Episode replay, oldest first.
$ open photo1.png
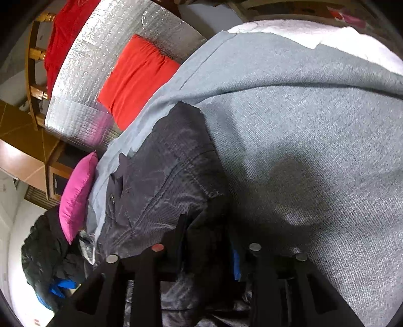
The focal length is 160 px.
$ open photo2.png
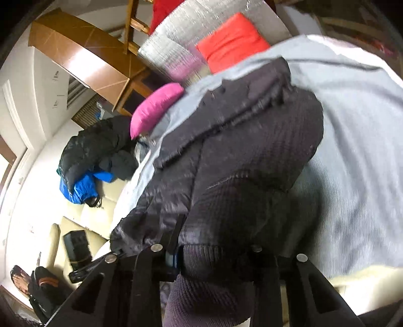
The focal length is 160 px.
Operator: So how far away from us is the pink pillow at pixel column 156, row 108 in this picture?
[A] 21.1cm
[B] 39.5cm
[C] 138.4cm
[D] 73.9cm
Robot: D
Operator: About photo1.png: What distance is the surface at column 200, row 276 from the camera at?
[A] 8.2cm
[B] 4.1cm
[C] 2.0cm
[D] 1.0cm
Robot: A
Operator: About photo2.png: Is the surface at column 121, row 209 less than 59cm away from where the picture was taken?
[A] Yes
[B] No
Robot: B
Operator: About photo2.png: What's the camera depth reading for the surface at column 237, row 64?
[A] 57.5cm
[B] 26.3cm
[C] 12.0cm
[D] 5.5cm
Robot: A
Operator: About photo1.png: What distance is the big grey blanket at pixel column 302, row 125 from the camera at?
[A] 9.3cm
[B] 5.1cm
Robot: A
